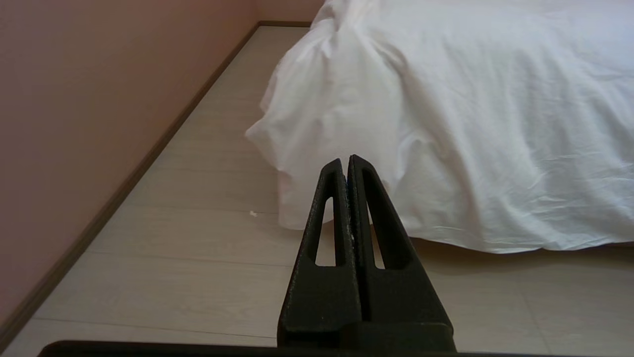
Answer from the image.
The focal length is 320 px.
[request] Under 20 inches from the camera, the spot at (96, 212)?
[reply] No
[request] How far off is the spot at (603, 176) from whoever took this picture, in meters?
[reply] 0.594 meters
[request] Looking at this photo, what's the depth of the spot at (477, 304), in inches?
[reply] 30.6 inches
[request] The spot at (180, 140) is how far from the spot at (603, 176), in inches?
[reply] 52.5 inches
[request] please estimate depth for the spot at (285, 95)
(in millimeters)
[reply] 614 millimeters
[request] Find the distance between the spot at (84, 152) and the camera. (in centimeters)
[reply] 89.1 centimeters
